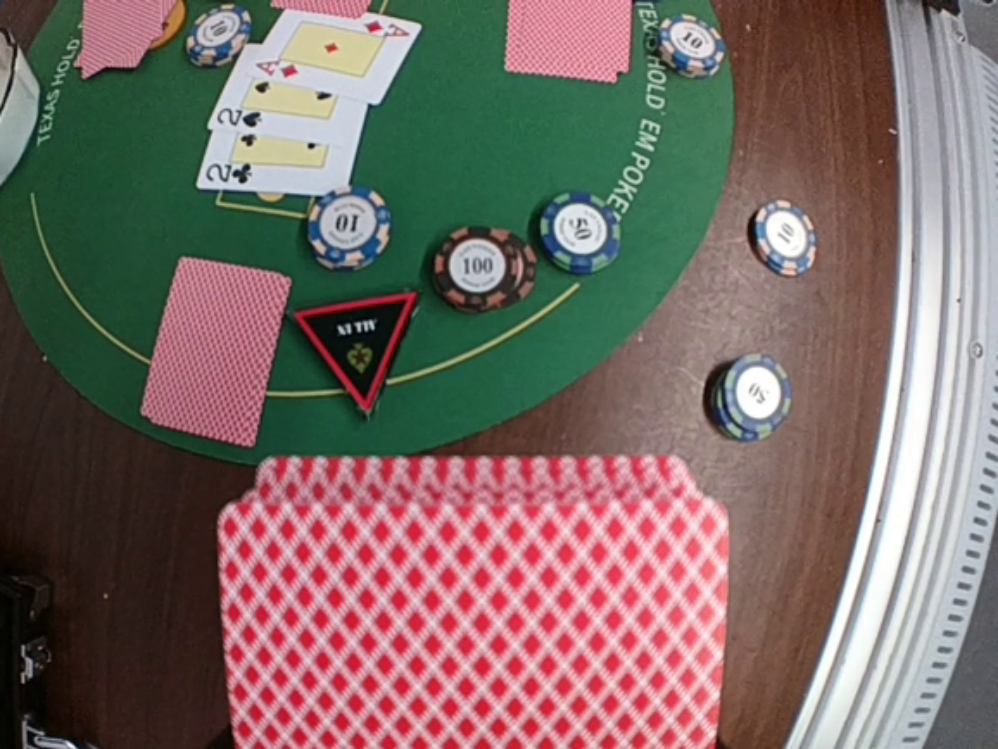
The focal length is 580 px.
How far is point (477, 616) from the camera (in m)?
0.06
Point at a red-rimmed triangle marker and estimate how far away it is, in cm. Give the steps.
Pixel: (354, 335)
Edge pixels: (328, 367), (416, 303)
Size in the image = sqrt((416 - 328)**2 + (367 - 303)**2) = 109 px
Real size ~ 5.1 cm
Distance from the camera = focal length * real size / size in the image = 580 * 5.1 / 109 = 27.1 cm
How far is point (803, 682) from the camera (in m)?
0.28
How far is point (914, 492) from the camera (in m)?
0.28
